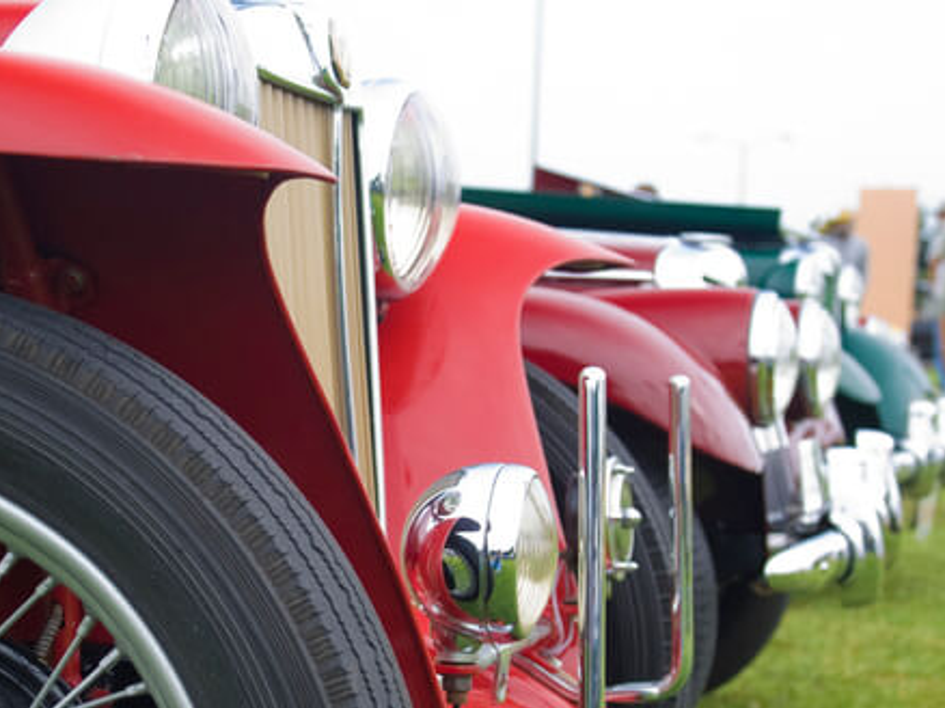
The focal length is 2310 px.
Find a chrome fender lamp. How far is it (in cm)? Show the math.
Location: (482, 557)
Edges: (464, 663), (497, 465)
Span in the image = sqrt((497 - 464)**2 + (663 - 465)**2) = 201 px
Actual span ~ 17.9 cm
Distance from the camera = focal length * actual span / span in the image = 2310 * 17.9 / 201 = 205.7 cm
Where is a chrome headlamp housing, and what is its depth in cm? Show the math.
Location: (406, 182)
Edges: (398, 80), (415, 290)
Span in the image = sqrt((415 - 398)**2 + (290 - 80)**2) = 211 px
Actual span ~ 21.3 cm
Distance from the camera = focal length * actual span / span in the image = 2310 * 21.3 / 211 = 233.2 cm
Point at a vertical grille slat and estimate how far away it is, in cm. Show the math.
Location: (318, 264)
Edges: (288, 91), (370, 493)
Span in the image = sqrt((370 - 288)**2 + (493 - 91)**2) = 410 px
Actual span ~ 38.9 cm
Distance from the camera = focal length * actual span / span in the image = 2310 * 38.9 / 410 = 219.2 cm
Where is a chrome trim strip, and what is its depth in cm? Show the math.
Location: (372, 314)
Edges: (359, 111), (385, 529)
Span in the image = sqrt((385 - 359)**2 + (529 - 111)**2) = 419 px
Actual span ~ 41.0 cm
Distance from the camera = focal length * actual span / span in the image = 2310 * 41.0 / 419 = 226.0 cm
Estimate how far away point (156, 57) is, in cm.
195.1
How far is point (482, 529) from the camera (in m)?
2.042
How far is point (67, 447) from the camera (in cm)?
175.1
